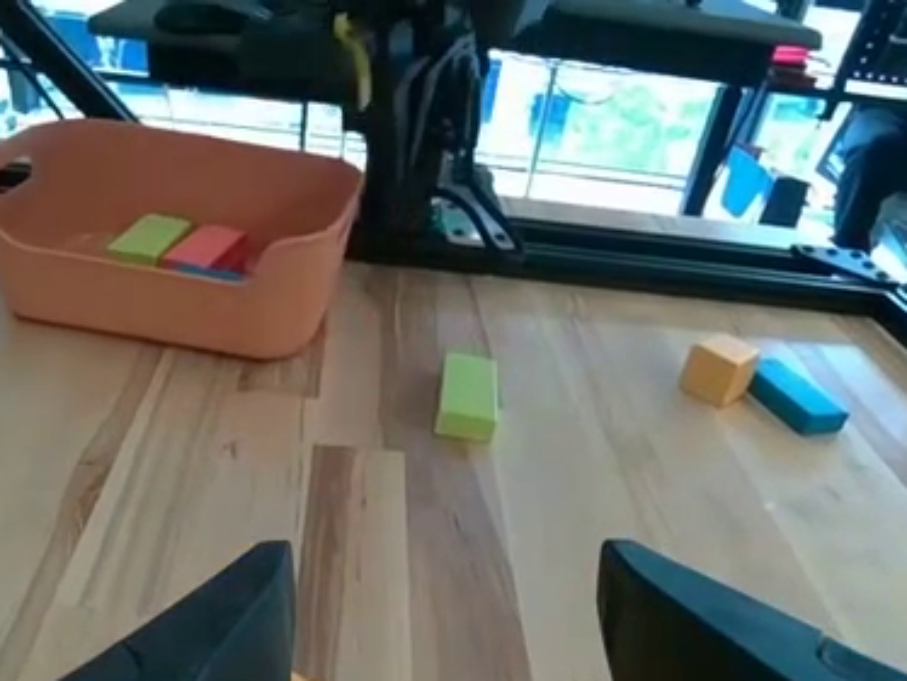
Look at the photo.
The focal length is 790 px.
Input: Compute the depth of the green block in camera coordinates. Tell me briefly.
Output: The green block sits 0.407 m from the camera.
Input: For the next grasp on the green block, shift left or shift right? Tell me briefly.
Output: Relative to the end effector, the green block falls on the right.
